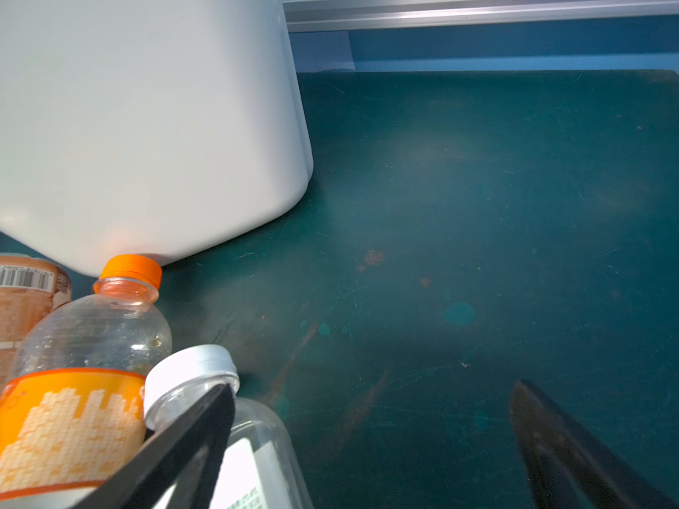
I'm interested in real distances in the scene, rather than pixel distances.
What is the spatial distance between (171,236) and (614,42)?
474 mm

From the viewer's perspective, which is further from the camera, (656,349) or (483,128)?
(483,128)

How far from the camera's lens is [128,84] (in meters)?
0.130

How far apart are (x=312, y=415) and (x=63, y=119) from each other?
6.94 inches

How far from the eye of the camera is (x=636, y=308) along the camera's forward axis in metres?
0.160

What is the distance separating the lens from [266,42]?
0.145 metres

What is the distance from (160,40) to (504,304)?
0.221 metres

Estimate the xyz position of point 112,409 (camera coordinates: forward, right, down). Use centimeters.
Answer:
(13.8, -9.7, 6.2)

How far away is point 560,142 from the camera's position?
0.248 metres

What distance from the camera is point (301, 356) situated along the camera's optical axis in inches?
7.14

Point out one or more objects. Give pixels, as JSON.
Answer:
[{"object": "white-capped clear bottle", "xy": [195, 374]}]

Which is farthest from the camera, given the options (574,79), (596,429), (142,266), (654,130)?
(574,79)

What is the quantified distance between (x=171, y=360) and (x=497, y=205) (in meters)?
0.237

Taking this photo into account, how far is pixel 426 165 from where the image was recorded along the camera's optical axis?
260 millimetres

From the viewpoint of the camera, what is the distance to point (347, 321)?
0.188 metres

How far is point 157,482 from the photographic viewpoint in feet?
0.237

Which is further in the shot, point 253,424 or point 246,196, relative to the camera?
point 246,196

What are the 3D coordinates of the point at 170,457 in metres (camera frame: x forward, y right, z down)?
(0.076, -0.040, 0.045)
